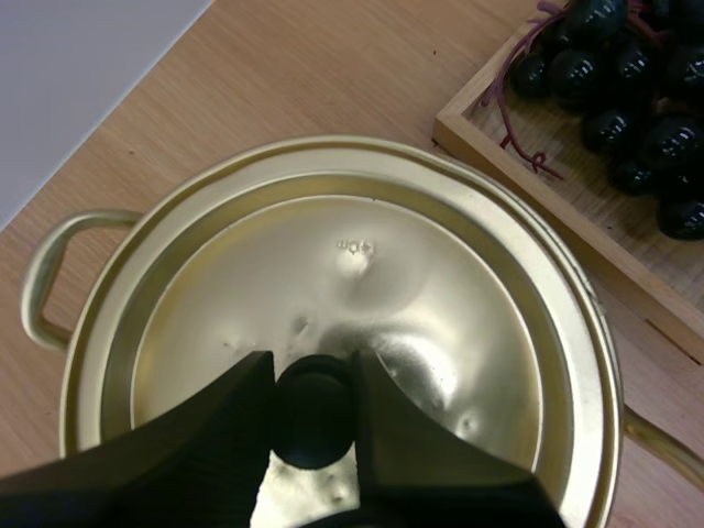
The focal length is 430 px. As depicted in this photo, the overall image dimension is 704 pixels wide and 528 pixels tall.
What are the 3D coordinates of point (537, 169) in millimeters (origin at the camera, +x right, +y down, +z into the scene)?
(82, -42, 197)

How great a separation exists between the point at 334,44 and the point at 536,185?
0.429 ft

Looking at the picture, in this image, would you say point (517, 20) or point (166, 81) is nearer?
point (517, 20)

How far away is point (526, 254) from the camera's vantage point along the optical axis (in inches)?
5.20

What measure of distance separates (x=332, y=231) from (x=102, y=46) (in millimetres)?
208

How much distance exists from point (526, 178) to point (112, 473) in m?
0.18

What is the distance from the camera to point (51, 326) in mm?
142

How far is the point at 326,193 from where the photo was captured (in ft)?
0.47

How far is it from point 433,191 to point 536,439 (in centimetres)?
8.3

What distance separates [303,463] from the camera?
11.2 centimetres

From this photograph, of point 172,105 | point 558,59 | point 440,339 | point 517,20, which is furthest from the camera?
point 172,105

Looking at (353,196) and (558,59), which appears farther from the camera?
(558,59)

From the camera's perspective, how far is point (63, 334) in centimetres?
14.3

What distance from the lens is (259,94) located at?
23.1 centimetres

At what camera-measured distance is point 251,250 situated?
14.6cm

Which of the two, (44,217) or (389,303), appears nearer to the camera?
(389,303)

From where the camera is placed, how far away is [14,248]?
0.24 meters

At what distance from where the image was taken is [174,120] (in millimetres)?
236

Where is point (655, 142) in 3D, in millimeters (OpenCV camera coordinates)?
(107, -43, 153)

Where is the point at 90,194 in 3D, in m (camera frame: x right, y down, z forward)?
(-0.151, -0.038, 0.238)

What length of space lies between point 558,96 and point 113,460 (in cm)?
18.7

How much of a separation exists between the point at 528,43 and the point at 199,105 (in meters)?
0.17

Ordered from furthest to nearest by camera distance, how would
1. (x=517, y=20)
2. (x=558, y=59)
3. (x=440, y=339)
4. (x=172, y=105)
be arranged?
1. (x=172, y=105)
2. (x=517, y=20)
3. (x=558, y=59)
4. (x=440, y=339)
